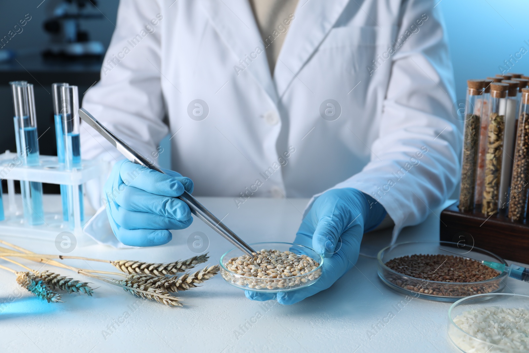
What's the range from the camera to the test tube with seed at [470, 144]? Reply in plain English. In this image, the depth of the test tube with seed at [470, 144] is roughly 23.4 inches.
Is the gap between the camera and the wheat spikelet at [158, 267] smaller than 16 inches? Yes or no? No
Tell me whether the spot at [392, 21] is closer to the camera than the blue nitrile glove at [327, 234]. Yes or no? No
So how far away from us is the glass petri dish at [436, 286] in this picture? Reply in plain English. The photo places the glass petri dish at [436, 286] at a depth of 19.8 inches.
From this vantage point, how far off is the metal tweezers? Reply in plain English. The range from the camera to the metal tweezers is 20.8 inches.
Depth-wise, which is further back, the spot at [140, 13] or the test tube with blue liquid at [72, 148]? Reply in plain English. Between the spot at [140, 13] and the test tube with blue liquid at [72, 148], the greater distance from the camera belongs to the spot at [140, 13].
How far is the spot at [205, 34] from me, looking through this camera? Reply in plain English. In camera coordinates, the spot at [205, 34] has a depth of 29.5 inches.
Work out how far the spot at [202, 119] is from the camera's viewpoint. Reply in plain English. The spot at [202, 119] has a depth from the camera of 30.5 inches.
